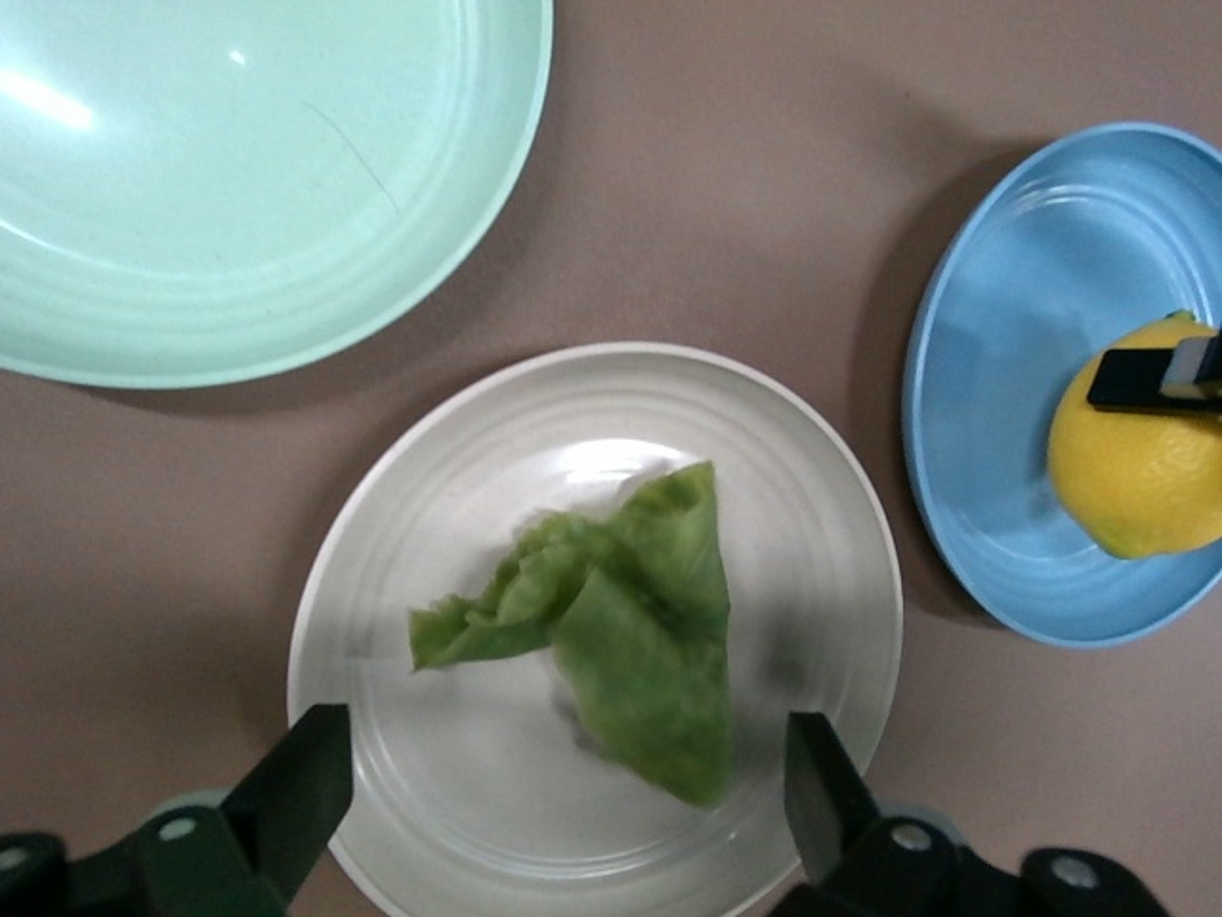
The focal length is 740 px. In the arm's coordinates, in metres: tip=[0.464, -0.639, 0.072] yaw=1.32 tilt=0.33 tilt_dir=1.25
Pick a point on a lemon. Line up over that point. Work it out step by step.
Lemon: at (1135, 476)
Where the gripper would land: (513, 649)
Error right in the picture ~ 0.187 m
Error up in the picture ~ 0.048 m
Picture right, in the arm's axes = (cos(yaw), sin(yaw)) = (cos(1.32), sin(1.32)) = (0.248, 0.969)
Picture up, in the arm's axes = (-sin(yaw), cos(yaw)) = (-0.969, 0.248)
Move = error right * picture right + error up * picture up = 0.187 * (0.248, 0.969) + 0.048 * (-0.969, 0.248) = (0.000, 0.193) m
New position = tip + move = (0.464, -0.639) + (0.000, 0.193) = (0.464, -0.446) m
Distance to move = sqrt(0.000**2 + 0.193**2) = 0.193 m
Already lined up (within 0.02 m)? 0.193 >= 0.02, so no
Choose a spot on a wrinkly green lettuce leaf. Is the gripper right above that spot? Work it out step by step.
Wrinkly green lettuce leaf: at (625, 597)
Where the gripper would land: (513, 649)
Error right in the picture ~ 0.033 m
Error up in the picture ~ 0.016 m
Picture right, in the arm's axes = (cos(yaw), sin(yaw)) = (cos(1.32), sin(1.32)) = (0.248, 0.969)
Picture up, in the arm's axes = (-sin(yaw), cos(yaw)) = (-0.969, 0.248)
Move = error right * picture right + error up * picture up = 0.033 * (0.248, 0.969) + 0.016 * (-0.969, 0.248) = (-0.007, 0.036) m
New position = tip + move = (0.464, -0.639) + (-0.007, 0.036) = (0.457, -0.603) m
Distance to move = sqrt((-0.007)**2 + 0.036**2) = 0.037 m
Lined up (within 0.02 m)? 0.037 >= 0.02, so no
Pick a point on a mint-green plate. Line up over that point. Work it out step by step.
Mint-green plate: at (239, 180)
Where the gripper would land: (513, 649)
Error right in the picture ~ -0.067 m
Error up in the picture ~ 0.136 m
Picture right, in the arm's axes = (cos(yaw), sin(yaw)) = (cos(1.32), sin(1.32)) = (0.248, 0.969)
Picture up, in the arm's axes = (-sin(yaw), cos(yaw)) = (-0.969, 0.248)
Move = error right * picture right + error up * picture up = -0.067 * (0.248, 0.969) + 0.136 * (-0.969, 0.248) = (-0.148, -0.031) m
New position = tip + move = (0.464, -0.639) + (-0.148, -0.031) = (0.316, -0.670) m
Distance to move = sqrt((-0.148)**2 + (-0.031)**2) = 0.151 m
Already lined up (within 0.02 m)? 0.151 >= 0.02, so no
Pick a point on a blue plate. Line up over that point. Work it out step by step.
Blue plate: at (1096, 239)
Where the gripper would land: (513, 649)
Error right in the picture ~ 0.235 m
Error up in the picture ~ 0.131 m
Picture right, in the arm's axes = (cos(yaw), sin(yaw)) = (cos(1.32), sin(1.32)) = (0.248, 0.969)
Picture up, in the arm's axes = (-sin(yaw), cos(yaw)) = (-0.969, 0.248)
Move = error right * picture right + error up * picture up = 0.235 * (0.248, 0.969) + 0.131 * (-0.969, 0.248) = (-0.069, 0.260) m
New position = tip + move = (0.464, -0.639) + (-0.069, 0.260) = (0.395, -0.379) m
Distance to move = sqrt((-0.069)**2 + 0.260**2) = 0.269 m
Already lined up (within 0.02 m)? 0.269 >= 0.02, so no
